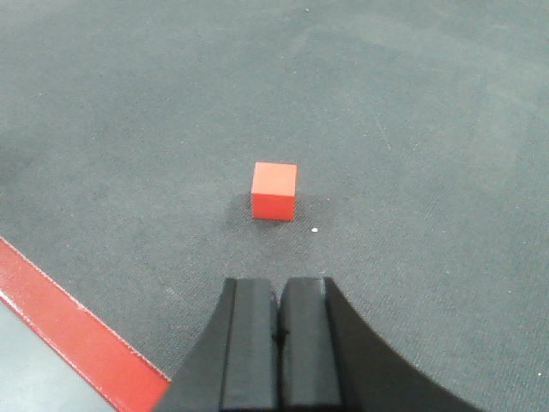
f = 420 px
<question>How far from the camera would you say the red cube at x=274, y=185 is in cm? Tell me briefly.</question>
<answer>The depth is 33.1 cm.</answer>
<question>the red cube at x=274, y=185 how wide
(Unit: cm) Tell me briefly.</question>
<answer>I'd estimate 3.4 cm.</answer>
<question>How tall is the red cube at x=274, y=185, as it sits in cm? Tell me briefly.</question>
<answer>I'd say 3.3 cm.</answer>
